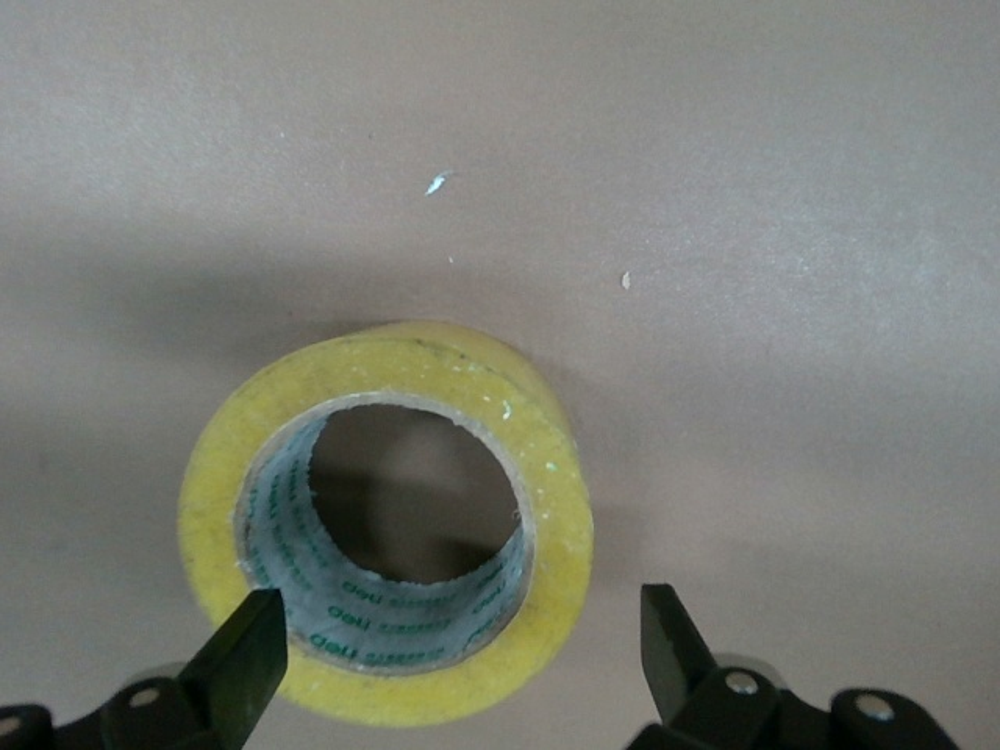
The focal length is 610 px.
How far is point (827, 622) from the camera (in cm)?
19.7
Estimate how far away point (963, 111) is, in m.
0.170
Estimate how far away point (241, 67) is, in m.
0.179
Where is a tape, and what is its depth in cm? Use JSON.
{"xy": [383, 652], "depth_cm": 17.0}
